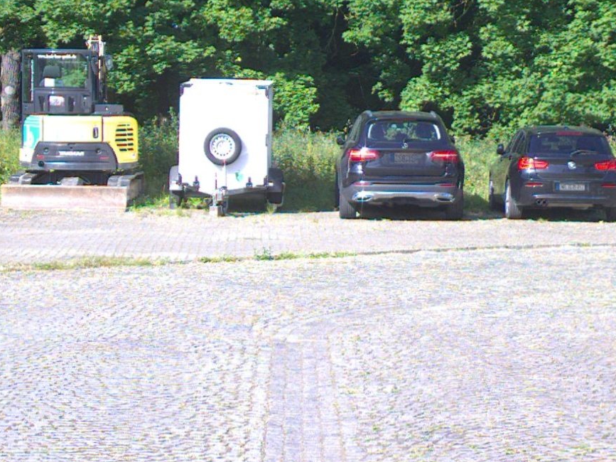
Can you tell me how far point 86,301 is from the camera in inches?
829

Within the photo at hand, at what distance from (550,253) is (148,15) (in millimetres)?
20618

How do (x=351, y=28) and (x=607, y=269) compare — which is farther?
(x=351, y=28)

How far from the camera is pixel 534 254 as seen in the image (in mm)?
29359

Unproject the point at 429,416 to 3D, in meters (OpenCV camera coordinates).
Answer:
(0.68, 1.03, 13.61)

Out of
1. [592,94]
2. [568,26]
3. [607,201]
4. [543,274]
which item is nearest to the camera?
[543,274]

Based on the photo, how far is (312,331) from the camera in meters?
19.0

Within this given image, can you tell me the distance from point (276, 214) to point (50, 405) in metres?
24.3

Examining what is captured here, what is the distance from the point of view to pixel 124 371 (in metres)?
15.7

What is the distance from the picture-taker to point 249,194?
37.1 m

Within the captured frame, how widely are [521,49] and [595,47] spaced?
6.12ft

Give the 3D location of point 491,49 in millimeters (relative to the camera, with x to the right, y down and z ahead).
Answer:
(3749, -3691, 49776)

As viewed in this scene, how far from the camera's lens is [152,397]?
14294mm

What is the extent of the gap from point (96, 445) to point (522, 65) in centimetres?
3923

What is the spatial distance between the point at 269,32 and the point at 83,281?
25.2 m

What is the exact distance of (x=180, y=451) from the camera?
12101mm

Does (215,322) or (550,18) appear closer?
(215,322)

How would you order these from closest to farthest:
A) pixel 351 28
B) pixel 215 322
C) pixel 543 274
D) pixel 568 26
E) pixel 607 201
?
pixel 215 322 → pixel 543 274 → pixel 607 201 → pixel 568 26 → pixel 351 28

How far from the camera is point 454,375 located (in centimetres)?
1546

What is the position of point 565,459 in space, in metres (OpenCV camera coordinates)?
(1.24, 1.09, 11.70)

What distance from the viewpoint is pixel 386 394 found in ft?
48.6

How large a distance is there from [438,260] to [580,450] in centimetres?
1612

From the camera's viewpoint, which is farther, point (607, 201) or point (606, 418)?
point (607, 201)
